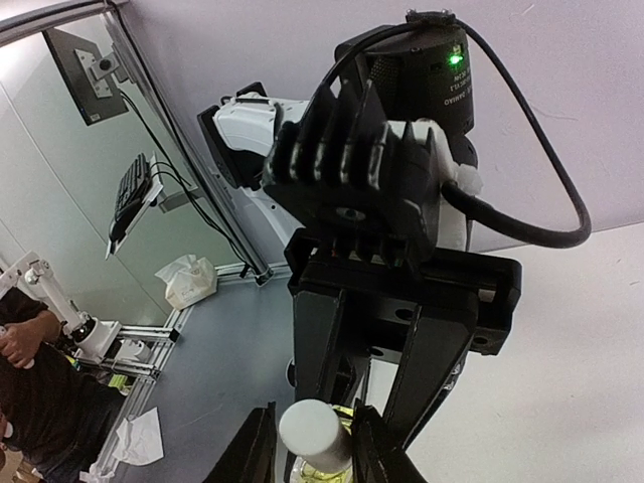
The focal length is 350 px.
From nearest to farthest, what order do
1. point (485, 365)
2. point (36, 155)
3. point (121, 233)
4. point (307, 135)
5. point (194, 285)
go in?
point (307, 135) → point (485, 365) → point (121, 233) → point (194, 285) → point (36, 155)

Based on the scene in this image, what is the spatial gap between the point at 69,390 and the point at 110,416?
0.170m

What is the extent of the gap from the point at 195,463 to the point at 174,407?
0.161 meters

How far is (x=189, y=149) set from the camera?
0.677 metres

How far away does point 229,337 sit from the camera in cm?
76.7

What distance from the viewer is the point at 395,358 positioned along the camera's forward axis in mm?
159

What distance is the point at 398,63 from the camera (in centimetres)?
12.9

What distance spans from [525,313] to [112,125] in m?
1.427

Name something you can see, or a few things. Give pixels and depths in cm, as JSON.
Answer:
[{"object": "cap", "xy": [312, 431], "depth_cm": 7.7}]

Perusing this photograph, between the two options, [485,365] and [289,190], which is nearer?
[289,190]

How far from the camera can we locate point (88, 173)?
4.330 feet

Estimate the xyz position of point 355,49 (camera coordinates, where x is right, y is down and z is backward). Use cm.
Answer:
(1.9, -8.8, -14.2)

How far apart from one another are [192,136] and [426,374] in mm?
689

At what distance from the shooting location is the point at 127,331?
0.927 m

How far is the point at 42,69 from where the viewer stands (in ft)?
3.314

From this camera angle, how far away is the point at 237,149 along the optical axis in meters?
0.414

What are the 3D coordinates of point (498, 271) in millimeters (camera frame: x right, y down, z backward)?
(70, 11, -119)

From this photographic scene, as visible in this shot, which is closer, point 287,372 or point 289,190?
point 289,190
